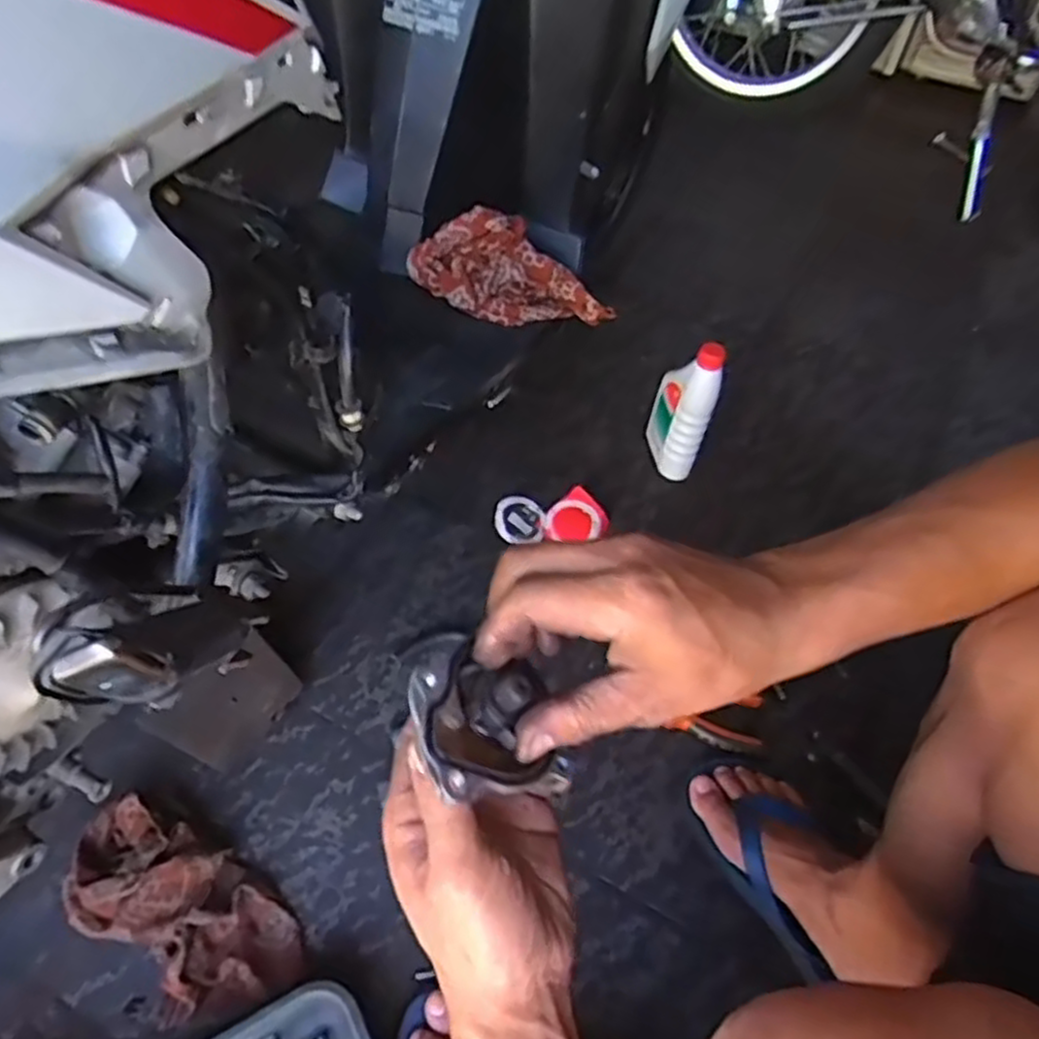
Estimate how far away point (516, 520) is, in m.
0.927
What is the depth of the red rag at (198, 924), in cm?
62.7
